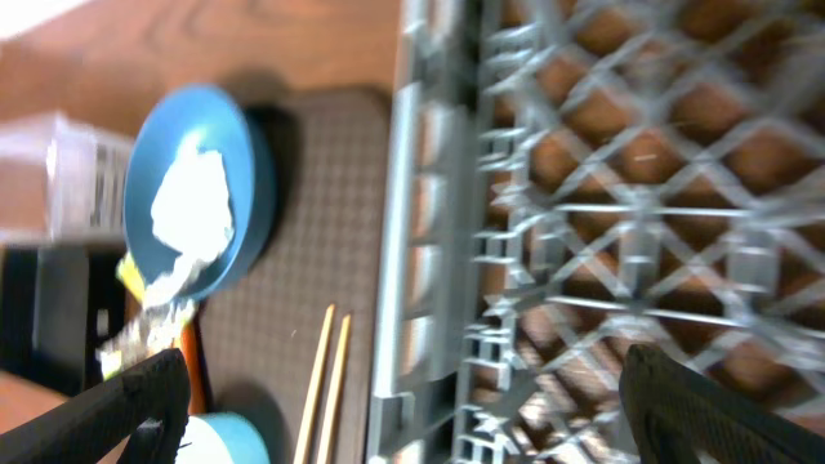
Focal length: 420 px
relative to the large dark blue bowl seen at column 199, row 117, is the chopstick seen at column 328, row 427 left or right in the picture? right
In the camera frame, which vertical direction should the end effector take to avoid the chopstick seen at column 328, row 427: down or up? up
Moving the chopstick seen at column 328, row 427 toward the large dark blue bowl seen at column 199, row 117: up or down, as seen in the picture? up
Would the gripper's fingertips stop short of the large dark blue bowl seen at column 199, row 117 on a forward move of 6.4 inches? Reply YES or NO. YES
